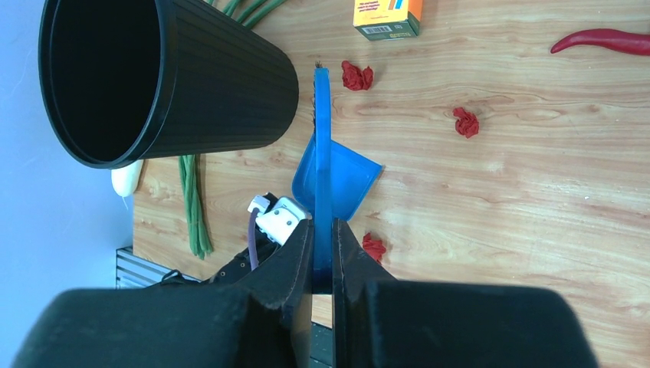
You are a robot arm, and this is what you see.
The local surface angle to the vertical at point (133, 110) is 3°.
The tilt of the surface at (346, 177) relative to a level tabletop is 3°.
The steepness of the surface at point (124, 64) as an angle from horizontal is 85°.
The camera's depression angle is 62°.
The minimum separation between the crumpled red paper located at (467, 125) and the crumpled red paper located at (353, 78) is 118 millimetres.
